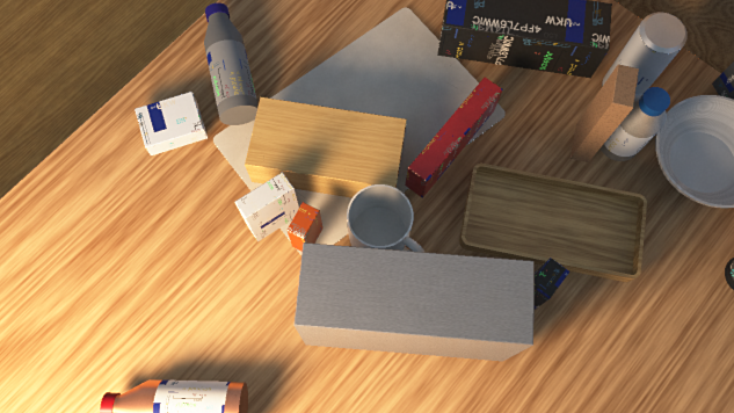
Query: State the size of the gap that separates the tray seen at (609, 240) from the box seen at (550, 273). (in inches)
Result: 0.4 inches
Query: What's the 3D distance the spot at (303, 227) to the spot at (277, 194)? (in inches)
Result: 1.8 inches
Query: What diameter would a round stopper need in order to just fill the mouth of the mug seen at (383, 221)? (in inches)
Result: 2.7 inches
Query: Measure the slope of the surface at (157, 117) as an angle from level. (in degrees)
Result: 0°
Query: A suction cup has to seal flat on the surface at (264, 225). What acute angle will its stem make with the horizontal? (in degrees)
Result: 0°
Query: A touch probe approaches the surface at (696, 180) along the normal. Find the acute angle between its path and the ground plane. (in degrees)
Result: 90°
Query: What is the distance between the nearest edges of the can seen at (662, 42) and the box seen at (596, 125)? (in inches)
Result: 1.8 inches
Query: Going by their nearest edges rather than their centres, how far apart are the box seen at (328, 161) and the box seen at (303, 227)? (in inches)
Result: 1.5 inches
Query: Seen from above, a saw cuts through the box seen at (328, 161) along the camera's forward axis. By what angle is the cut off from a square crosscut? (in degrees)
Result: 9°
